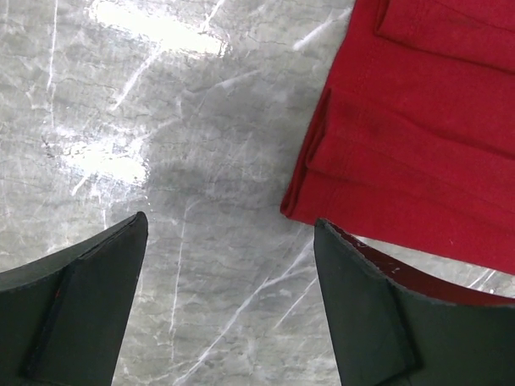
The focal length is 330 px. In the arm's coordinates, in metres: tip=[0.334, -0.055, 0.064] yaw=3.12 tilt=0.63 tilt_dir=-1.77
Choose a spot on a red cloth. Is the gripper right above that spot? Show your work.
Red cloth: at (407, 161)
Spot straight below the gripper: (222, 191)
Gap right in the picture: about 0.107 m
Gap up in the picture: about 0.020 m
Picture right, in the arm's axes = (cos(yaw), sin(yaw)) = (cos(3.12), sin(3.12)) = (-1.000, 0.022)
Picture up, in the arm's axes = (-sin(yaw), cos(yaw)) = (-0.022, -1.000)
Move = gap right * picture right + gap up * picture up = 0.107 * (-1.000, 0.022) + 0.020 * (-0.022, -1.000) = (-0.107, -0.018) m
Target = tip + move = (0.334, -0.055) + (-0.107, -0.018) = (0.227, -0.073) m
Distance to move = sqrt((-0.107)^2 + (-0.018)^2) = 0.109 m
Lined up (within 0.02 m)? 0.109 >= 0.02, so no
